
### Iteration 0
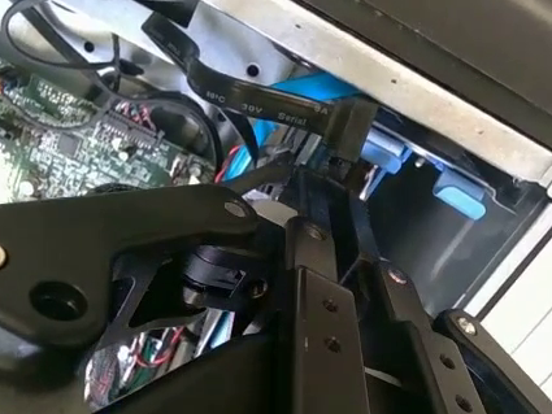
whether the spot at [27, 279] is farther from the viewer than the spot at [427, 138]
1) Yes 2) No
2) No
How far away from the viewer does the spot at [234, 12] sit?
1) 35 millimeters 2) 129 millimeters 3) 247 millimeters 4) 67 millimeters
2) 129 millimeters
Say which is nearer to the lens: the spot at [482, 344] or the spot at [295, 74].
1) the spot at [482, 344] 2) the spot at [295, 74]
1) the spot at [482, 344]

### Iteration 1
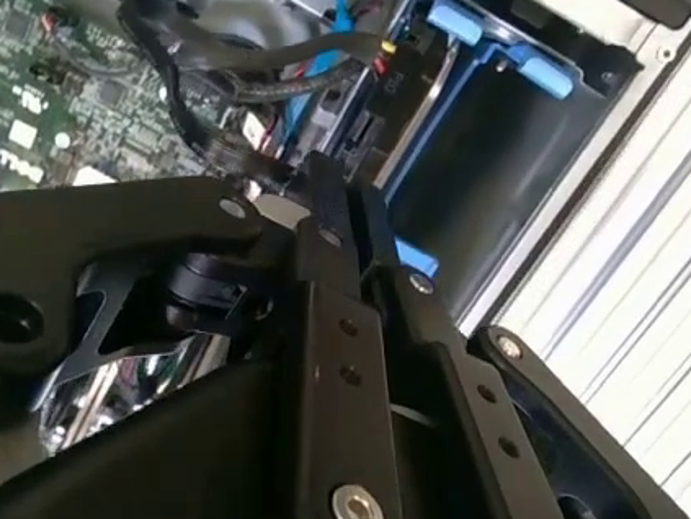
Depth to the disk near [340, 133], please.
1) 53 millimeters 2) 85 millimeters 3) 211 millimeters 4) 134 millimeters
3) 211 millimeters
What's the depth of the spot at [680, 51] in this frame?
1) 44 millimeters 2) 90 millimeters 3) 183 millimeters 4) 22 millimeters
3) 183 millimeters
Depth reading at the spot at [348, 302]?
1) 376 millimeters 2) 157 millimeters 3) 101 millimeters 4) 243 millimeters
3) 101 millimeters
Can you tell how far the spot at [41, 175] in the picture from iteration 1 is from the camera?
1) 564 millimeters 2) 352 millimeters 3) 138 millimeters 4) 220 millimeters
2) 352 millimeters
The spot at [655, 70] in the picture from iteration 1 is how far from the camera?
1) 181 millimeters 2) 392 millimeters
1) 181 millimeters
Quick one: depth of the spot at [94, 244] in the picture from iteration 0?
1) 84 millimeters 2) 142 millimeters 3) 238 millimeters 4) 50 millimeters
1) 84 millimeters
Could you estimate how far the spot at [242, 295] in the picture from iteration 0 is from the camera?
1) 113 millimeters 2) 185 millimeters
1) 113 millimeters
